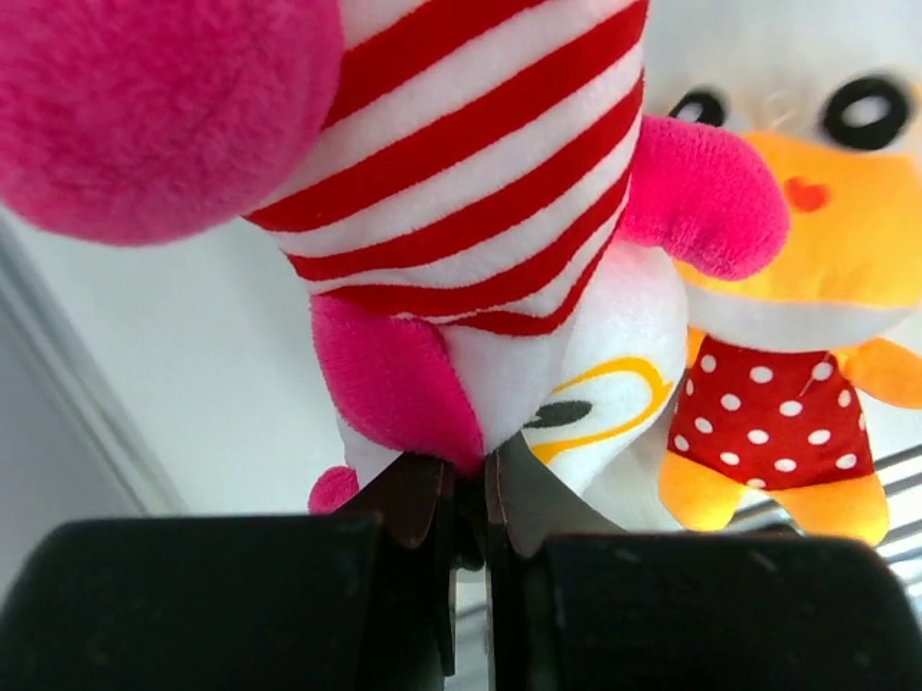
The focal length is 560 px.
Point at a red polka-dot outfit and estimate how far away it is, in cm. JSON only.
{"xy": [772, 421], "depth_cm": 24.8}
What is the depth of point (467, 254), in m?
0.09
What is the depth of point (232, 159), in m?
0.06
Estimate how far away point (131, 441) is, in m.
0.34
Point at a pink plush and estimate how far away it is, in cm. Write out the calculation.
Location: (689, 209)
Edge pixels: (695, 265), (724, 133)
Span in pixels = sqrt((724 - 695)^2 + (265 - 133)^2) = 135 px
Physical span ≈ 2.7 cm
Depth = focal length * physical span / span in pixels = 560 * 2.7 / 135 = 11.2 cm
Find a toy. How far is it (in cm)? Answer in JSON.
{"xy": [437, 154], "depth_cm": 7.9}
